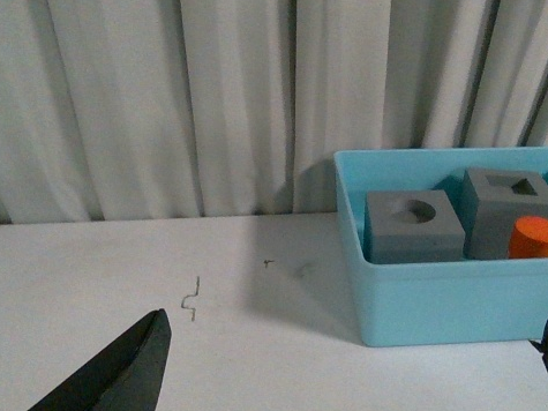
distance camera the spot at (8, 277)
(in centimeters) 54.6 centimeters
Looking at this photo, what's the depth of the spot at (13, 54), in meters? 0.521 meters
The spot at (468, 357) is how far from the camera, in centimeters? 41.2 centimeters
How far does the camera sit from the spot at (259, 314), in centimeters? 47.4 centimeters
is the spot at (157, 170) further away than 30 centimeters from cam yes
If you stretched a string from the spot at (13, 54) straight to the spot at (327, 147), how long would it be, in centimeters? 36.5 centimeters
